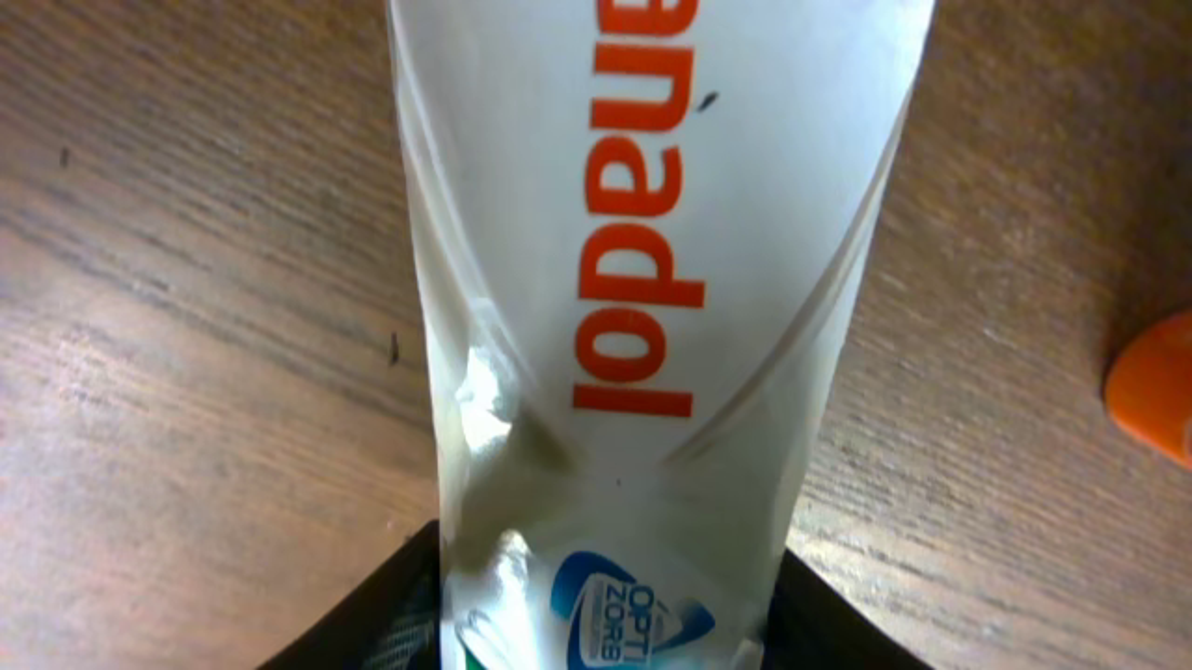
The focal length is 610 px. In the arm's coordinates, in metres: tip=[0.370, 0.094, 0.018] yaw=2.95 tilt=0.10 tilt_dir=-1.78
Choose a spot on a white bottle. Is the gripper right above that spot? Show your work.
White bottle: at (652, 140)
Where the gripper would land: (593, 455)
Error right in the image ≈ 0.006 m
Error up in the image ≈ 0.061 m
Image right, in the arm's axes = (cos(yaw), sin(yaw)) = (cos(2.95), sin(2.95)) = (-0.982, 0.190)
Image up, in the arm's axes = (-sin(yaw), cos(yaw)) = (-0.190, -0.982)
Move = error right × image right + error up × image up = 0.006 × (-0.982, 0.190) + 0.061 × (-0.190, -0.982) = (-0.017, -0.059) m
Target = tip + move = (0.370, 0.094) + (-0.017, -0.059) = (0.353, 0.035) m
Distance to move = √((-0.017)² + (-0.059)²) = 0.061 m
Lined up (within 0.02 m)? 0.061 ≥ 0.02, so no
